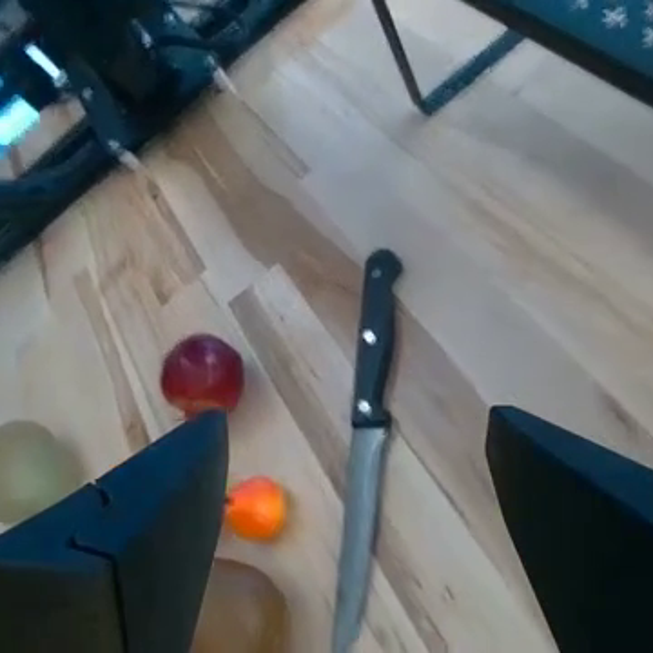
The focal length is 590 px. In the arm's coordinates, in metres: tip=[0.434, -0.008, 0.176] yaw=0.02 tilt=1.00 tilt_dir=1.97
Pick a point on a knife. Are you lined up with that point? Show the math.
Knife: pixel (360, 436)
Spot straight below the gripper: (557, 568)
Gap right in the image ≈ -0.082 m
Gap up in the image ≈ 0.069 m
Image right, in the arm's axes = (cos(yaw), sin(yaw)) = (cos(0.02), sin(0.02)) = (1.000, 0.020)
Image up, in the arm's axes = (-sin(yaw), cos(yaw)) = (-0.020, 1.000)
Move = gap right * image right + gap up * image up = -0.082 * (1.000, 0.020) + 0.069 * (-0.020, 1.000) = (-0.083, 0.067) m
New position = tip + move = (0.434, -0.008) + (-0.083, 0.067) = (0.351, 0.059) m
Length of the move = sqrt((-0.083)^2 + 0.067^2) = 0.107 m
Lined up (within 0.02 m)? 0.107 >= 0.02, so no
